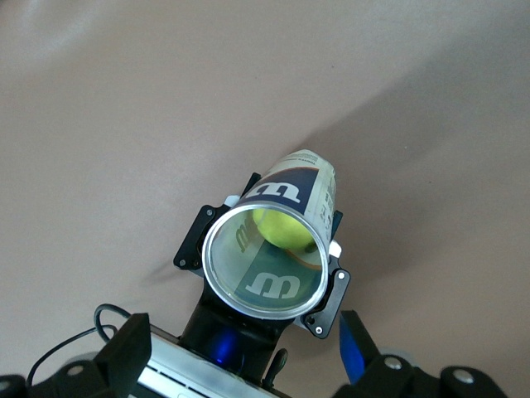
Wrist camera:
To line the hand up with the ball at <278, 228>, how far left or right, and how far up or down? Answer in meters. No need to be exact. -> 0.02 to the right / 0.03 up
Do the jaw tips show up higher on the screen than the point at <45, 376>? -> yes
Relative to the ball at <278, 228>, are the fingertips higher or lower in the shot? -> lower
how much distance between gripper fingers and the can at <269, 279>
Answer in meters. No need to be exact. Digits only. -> 0.05
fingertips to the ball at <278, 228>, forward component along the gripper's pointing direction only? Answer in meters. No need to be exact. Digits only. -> 0.08
